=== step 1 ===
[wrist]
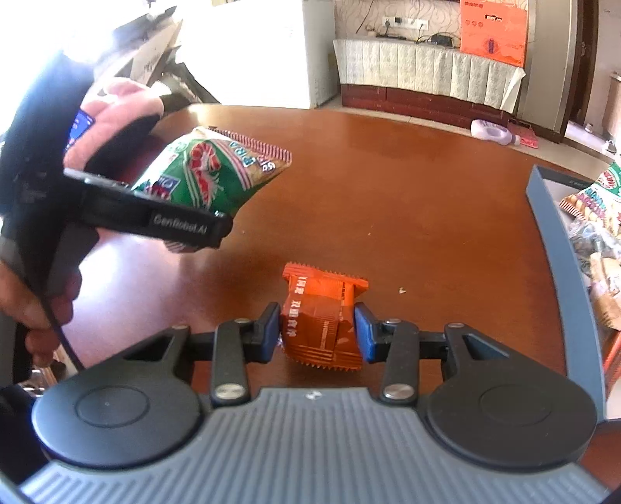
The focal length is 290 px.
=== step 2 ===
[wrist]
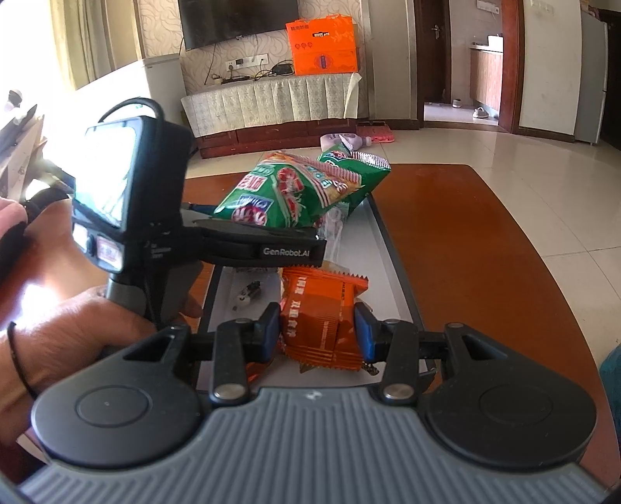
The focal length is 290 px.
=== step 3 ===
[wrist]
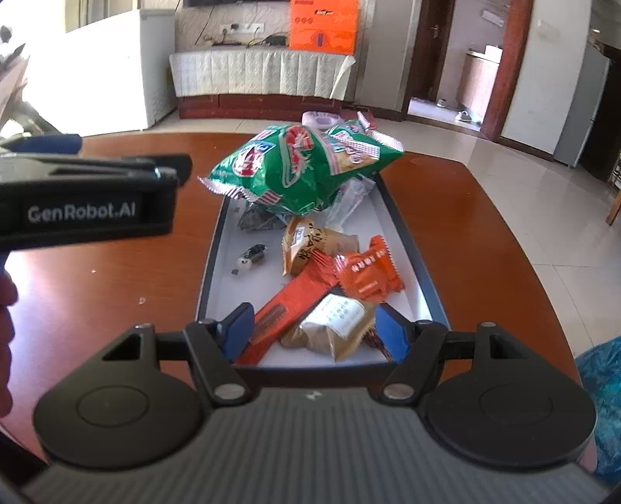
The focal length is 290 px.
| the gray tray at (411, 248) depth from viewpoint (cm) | 26.1 |
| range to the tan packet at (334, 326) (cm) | 20.0 |
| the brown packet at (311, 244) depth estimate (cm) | 25.5 |
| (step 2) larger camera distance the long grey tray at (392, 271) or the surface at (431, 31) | surface at (431, 31) |
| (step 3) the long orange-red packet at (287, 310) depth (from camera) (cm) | 22.1 |
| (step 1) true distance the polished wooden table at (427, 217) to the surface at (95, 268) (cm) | 37.4 |
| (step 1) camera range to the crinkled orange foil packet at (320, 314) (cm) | 12.6 |
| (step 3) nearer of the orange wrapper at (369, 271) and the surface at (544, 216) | orange wrapper at (369, 271) |
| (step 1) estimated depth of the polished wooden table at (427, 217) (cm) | 28.1 |
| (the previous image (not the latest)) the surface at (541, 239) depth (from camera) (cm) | 91.4 |
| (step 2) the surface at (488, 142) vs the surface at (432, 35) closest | surface at (488, 142) |
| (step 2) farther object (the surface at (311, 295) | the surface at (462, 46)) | surface at (462, 46) |
